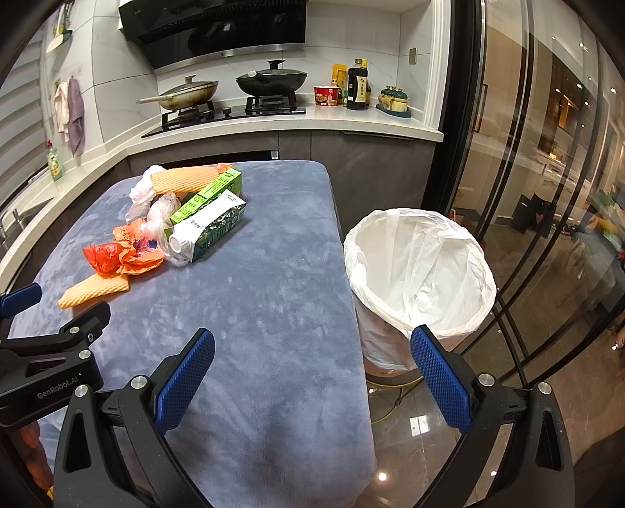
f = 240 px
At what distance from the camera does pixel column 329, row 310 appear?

27.8 cm

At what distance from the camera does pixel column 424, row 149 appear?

83.5 cm

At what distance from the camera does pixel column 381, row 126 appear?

76.6 cm

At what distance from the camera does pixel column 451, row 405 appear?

6.6 cm

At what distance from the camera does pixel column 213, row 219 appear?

32.4 cm

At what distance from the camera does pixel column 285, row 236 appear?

37.2 cm

